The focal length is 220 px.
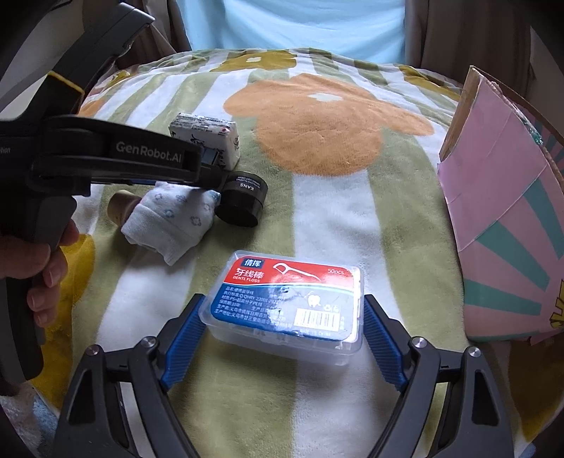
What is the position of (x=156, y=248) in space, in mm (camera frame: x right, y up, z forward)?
(-93, -6, 141)

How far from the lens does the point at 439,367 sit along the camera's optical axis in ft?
0.185

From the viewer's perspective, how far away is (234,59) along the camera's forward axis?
494mm

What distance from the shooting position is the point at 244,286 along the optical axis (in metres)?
0.104

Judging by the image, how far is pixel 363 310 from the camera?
102 mm

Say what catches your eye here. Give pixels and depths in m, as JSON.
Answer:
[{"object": "sock", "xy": [173, 218], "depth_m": 0.137}, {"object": "cork-like cylinder", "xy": [121, 208], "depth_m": 0.144}]

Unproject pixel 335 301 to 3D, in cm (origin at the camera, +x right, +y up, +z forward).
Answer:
(2.4, -2.8, 9.4)

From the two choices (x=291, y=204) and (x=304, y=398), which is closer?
(x=304, y=398)

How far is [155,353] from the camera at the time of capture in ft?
0.216

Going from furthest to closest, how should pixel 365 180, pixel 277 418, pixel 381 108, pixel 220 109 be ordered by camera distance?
pixel 220 109
pixel 381 108
pixel 365 180
pixel 277 418

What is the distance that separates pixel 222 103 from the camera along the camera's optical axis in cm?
25.9

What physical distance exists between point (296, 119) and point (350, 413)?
0.253 m

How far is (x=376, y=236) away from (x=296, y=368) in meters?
0.103

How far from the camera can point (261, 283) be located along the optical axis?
0.105 metres

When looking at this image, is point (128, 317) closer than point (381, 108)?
Yes

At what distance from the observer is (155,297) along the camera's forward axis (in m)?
0.128

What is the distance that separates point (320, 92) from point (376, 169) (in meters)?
0.179

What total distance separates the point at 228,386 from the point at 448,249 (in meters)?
0.168
